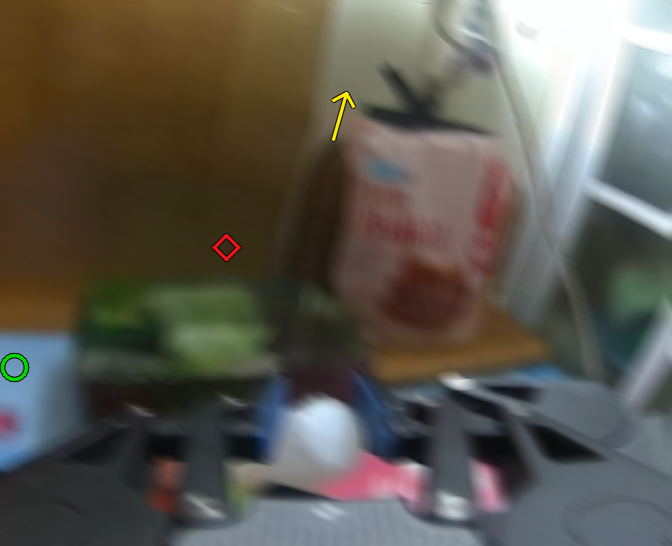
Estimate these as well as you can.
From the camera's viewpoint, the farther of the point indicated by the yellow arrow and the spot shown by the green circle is the point indicated by the yellow arrow.
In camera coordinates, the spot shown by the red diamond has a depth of 43 cm.
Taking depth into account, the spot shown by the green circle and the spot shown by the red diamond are 25 cm apart.
